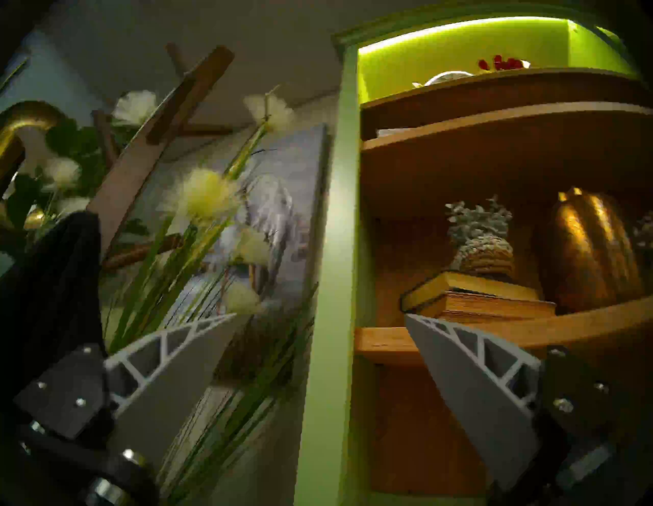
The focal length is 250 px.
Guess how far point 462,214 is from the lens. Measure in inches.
17.4 in.
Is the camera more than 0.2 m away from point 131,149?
Yes.
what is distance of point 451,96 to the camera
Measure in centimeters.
50.9 cm.
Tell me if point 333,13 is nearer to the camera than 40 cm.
No.
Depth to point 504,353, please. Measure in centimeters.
6.6 cm.
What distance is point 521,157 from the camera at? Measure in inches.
18.0 in.
